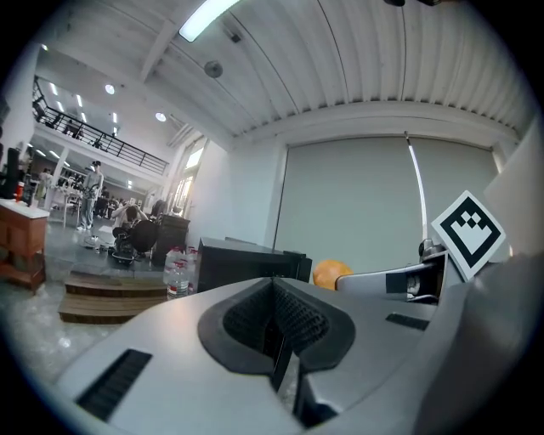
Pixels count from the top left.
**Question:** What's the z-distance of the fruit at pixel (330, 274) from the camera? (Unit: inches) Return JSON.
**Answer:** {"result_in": 6.2}

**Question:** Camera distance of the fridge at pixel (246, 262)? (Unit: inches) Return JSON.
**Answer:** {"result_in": 17.4}

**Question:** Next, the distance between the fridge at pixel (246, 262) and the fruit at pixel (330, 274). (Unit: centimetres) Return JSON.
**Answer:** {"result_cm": 34.2}

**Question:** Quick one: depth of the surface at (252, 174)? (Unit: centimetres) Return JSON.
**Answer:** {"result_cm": 207.6}

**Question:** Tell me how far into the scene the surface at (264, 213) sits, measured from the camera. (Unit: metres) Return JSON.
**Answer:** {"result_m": 1.758}

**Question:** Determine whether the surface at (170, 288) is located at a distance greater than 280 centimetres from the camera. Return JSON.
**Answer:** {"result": false}

